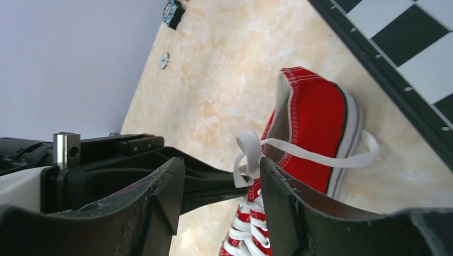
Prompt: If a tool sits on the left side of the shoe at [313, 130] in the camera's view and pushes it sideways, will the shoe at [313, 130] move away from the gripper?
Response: yes

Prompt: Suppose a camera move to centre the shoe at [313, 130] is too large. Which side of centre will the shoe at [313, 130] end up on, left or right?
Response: left

